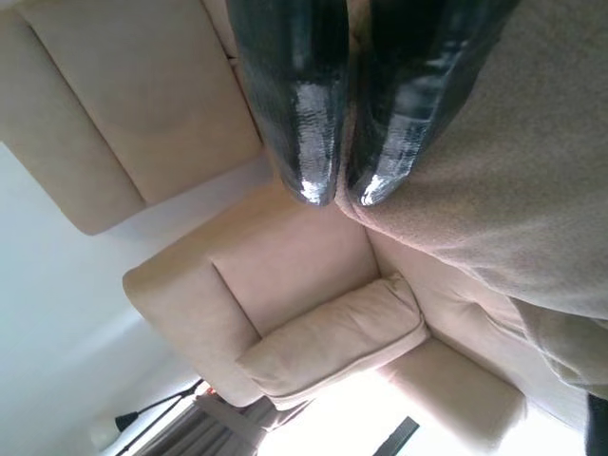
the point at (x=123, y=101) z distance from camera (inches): 36.7
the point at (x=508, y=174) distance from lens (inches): 3.7
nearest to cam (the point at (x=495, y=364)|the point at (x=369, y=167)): point at (x=369, y=167)
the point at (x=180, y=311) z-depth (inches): 35.4
